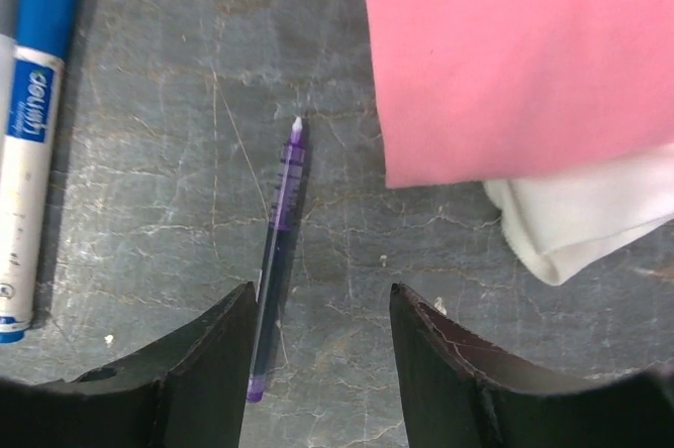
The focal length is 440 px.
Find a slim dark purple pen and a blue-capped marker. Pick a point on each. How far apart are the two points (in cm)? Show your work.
Slim dark purple pen: at (278, 243), depth ~ 17.9 cm
Blue-capped marker: at (22, 182), depth ~ 16.0 cm
Offset across the image ~ 9.5 cm
Depth offset = 17.9 - 16.0 = 1.9 cm
Total distance = sqrt(offset across the image**2 + depth offset**2) = sqrt(9.5**2 + 1.9**2) = 9.7 cm
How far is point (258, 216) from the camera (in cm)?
18.1
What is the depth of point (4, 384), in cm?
3.8
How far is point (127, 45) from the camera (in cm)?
16.8
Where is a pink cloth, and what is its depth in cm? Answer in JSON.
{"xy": [559, 82], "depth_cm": 15.1}
